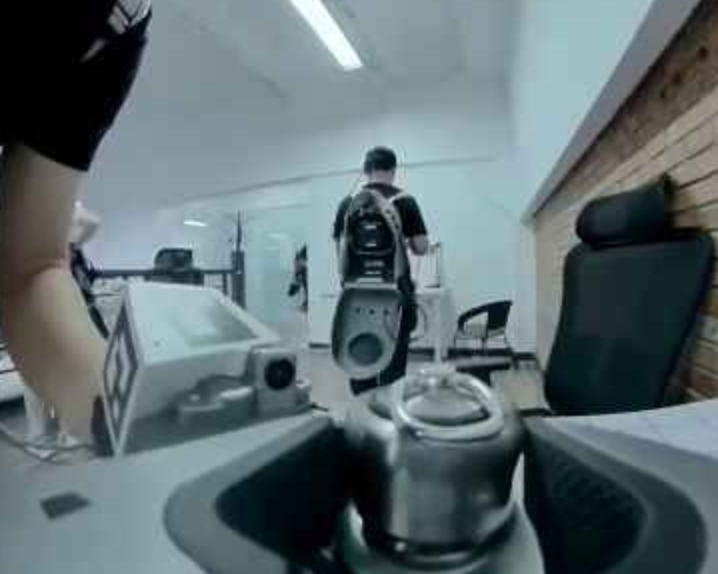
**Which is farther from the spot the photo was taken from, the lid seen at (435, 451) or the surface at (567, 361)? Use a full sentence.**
Of the lid seen at (435, 451) and the surface at (567, 361), the more remote from the camera is the surface at (567, 361).

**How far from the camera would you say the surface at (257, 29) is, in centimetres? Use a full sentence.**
The surface at (257, 29) has a depth from the camera of 234.6 centimetres.

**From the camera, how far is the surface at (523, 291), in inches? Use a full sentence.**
From the viewpoint of this photo, the surface at (523, 291) is 105.8 inches away.

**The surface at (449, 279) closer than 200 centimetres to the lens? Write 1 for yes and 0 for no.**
0

